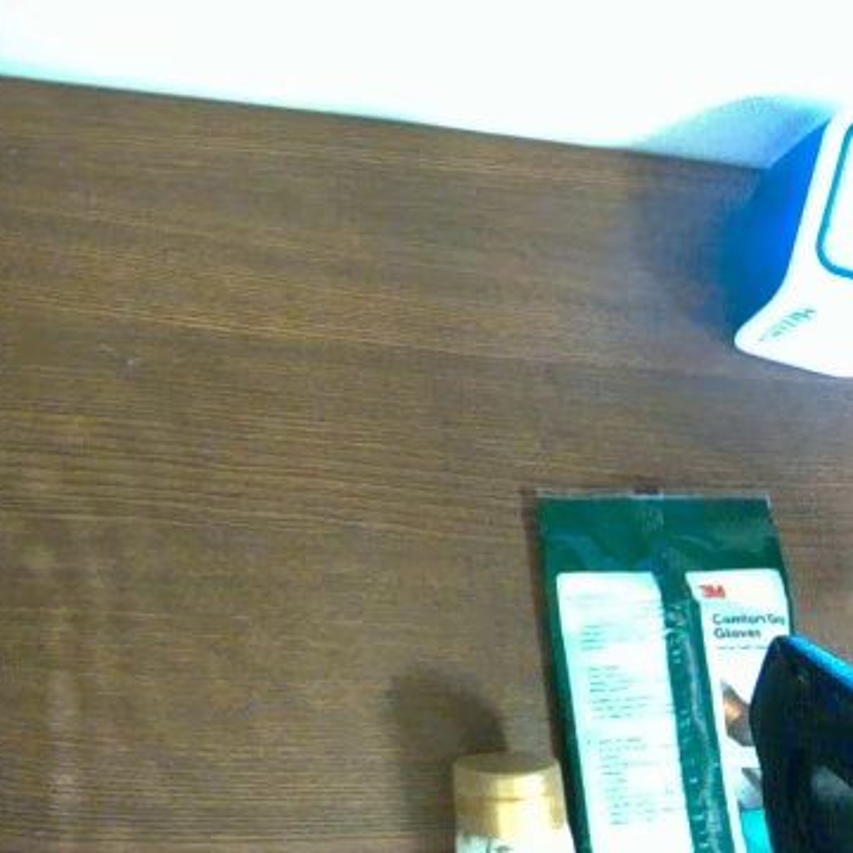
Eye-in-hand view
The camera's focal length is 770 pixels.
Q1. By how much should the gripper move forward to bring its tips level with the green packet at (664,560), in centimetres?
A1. Looks like 26.2 cm.

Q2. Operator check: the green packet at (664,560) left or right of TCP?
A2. I'm going with right.

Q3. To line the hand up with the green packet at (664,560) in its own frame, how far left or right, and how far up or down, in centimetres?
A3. Move 17.8 cm right and 16.8 cm down.

